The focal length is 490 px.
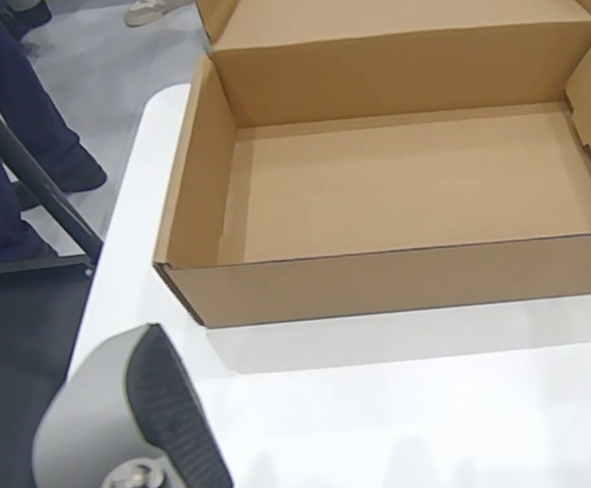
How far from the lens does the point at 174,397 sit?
0.11m

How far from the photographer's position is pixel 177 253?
0.982 ft

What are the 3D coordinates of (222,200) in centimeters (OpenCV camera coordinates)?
(-5.3, -3.1, 39.1)

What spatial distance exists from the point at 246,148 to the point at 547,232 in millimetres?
248

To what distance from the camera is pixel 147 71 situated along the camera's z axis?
1.60 meters

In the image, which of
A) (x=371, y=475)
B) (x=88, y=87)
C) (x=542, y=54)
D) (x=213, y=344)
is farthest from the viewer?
(x=88, y=87)

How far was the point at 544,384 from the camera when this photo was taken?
260mm

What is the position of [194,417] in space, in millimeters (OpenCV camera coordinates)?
(-23, 38, 109)

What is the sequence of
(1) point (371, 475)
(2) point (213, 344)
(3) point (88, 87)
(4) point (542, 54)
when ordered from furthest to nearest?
(3) point (88, 87) → (4) point (542, 54) → (2) point (213, 344) → (1) point (371, 475)

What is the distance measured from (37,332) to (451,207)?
0.46 m

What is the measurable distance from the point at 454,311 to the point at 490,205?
0.10 meters

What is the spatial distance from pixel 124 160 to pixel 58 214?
2.763 ft

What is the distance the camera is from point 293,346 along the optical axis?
12.16 inches

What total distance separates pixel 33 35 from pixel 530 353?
1981mm

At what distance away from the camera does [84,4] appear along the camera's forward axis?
6.275ft

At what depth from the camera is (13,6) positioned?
5.445ft

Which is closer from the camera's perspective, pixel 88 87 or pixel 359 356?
pixel 359 356

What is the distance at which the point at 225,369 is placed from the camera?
0.31m

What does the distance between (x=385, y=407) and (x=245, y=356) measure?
0.10 meters

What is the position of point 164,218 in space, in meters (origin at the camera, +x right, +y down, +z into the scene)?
(-0.074, -0.013, 0.302)

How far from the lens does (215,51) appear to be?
403mm

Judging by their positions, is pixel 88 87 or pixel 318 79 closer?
pixel 318 79

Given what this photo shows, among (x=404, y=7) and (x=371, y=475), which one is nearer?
(x=371, y=475)
